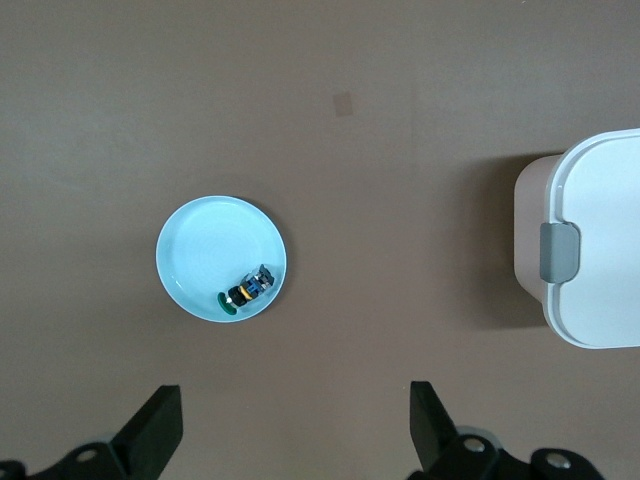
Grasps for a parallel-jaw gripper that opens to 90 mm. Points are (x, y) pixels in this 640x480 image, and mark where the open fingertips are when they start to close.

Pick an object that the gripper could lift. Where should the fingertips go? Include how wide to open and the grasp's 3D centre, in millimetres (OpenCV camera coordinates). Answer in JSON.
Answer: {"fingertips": [[237, 273], [271, 309]], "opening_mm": 72, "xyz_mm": [-100, 70, 567]}

